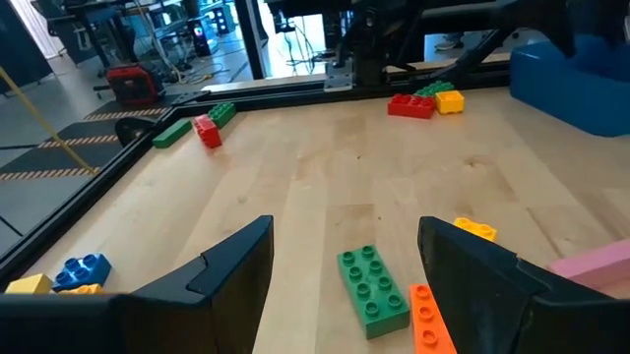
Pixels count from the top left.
Suppose the lens is sharp at the distance of the small yellow block near (x=449, y=98). Is the green block near (x=379, y=303) blurry from being in front of the focus or behind the focus? in front of the focus
Which of the small yellow block near (x=449, y=98) or the green block near (x=379, y=303) could the wrist camera touch with a shorter straight move? the green block
If the picture were reflected across its vertical centre line, is the green block near (x=379, y=303) then to the right or left of the blue block near (x=86, y=270)? left
Which direction, as seen by the camera, would carry the blue block near (x=86, y=270) toward the orange block near (x=431, y=337) rather than away from it: left or right? right
If x were measured leftward from the right edge, which of the small yellow block near (x=449, y=98) and the image centre would have the higher x, the centre or the object? the centre
Would a small move of the gripper to the camera's left take it farther from the small yellow block near (x=449, y=98)? yes
